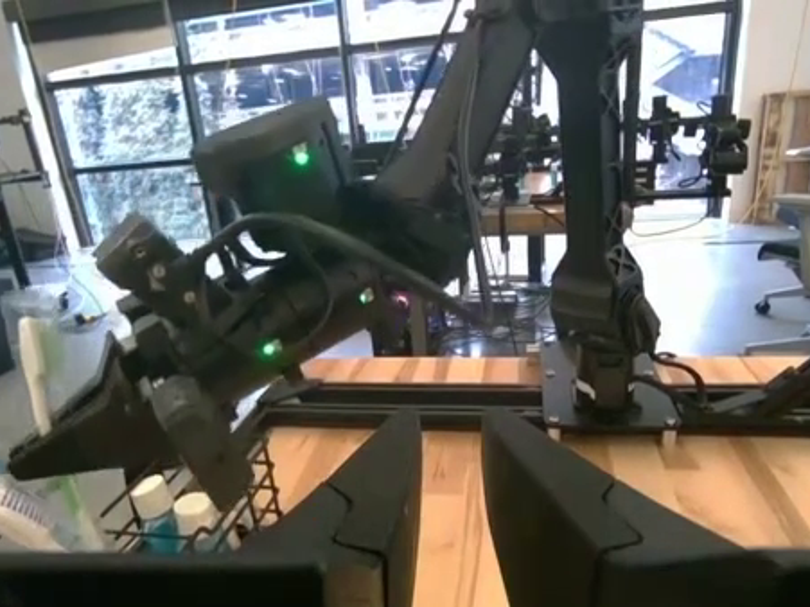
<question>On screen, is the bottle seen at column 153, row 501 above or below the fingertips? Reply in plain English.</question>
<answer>In the camera image, the bottle seen at column 153, row 501 is below the fingertips.</answer>
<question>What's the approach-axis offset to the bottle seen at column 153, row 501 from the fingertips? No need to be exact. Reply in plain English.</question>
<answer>Measured along the approach axis, the fingertips are short of the bottle seen at column 153, row 501 by 0.21 meters.</answer>
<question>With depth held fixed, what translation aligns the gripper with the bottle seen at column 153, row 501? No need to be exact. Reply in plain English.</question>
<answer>Along its own axes, the gripper should go toward the bottle seen at column 153, row 501 by 0.17 meters left and 0.18 meters down.</answer>
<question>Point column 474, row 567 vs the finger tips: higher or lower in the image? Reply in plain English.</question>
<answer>In the image, point column 474, row 567 appears lower than the finger tips.</answer>
